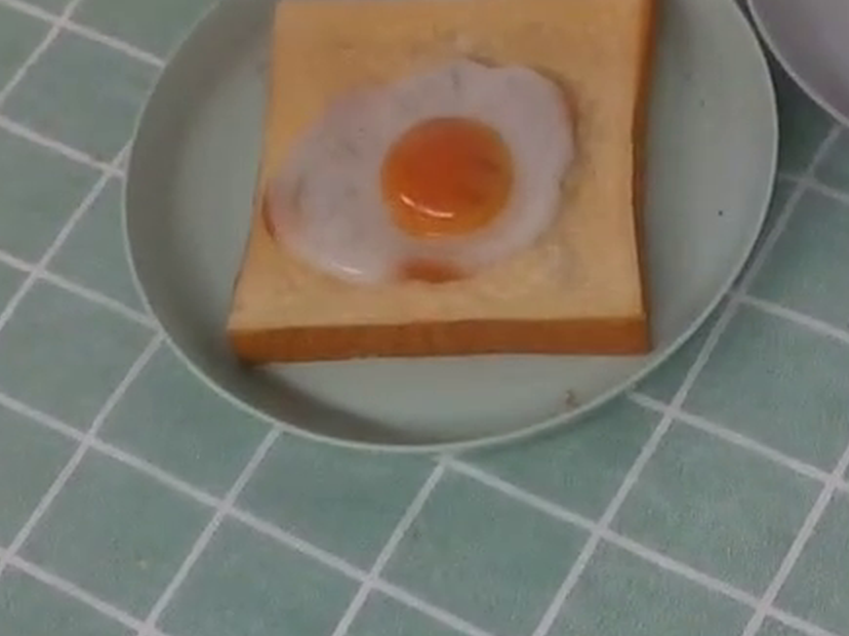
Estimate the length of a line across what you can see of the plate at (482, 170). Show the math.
Real size: about 19.1 cm
Edge pixels: (127, 170), (773, 170)
Apparent size = 773 - 127 = 646 px
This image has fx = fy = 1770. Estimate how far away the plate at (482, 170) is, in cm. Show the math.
Depth = focal length * real size / apparent size = 1770 * 19.1 / 646 = 52.3 cm
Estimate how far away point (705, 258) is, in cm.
49.1
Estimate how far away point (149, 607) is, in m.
0.485
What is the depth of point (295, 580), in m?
0.481
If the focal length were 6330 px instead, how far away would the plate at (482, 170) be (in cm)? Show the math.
Depth = focal length * real size / apparent size = 6330 * 19.1 / 646 = 187.2 cm
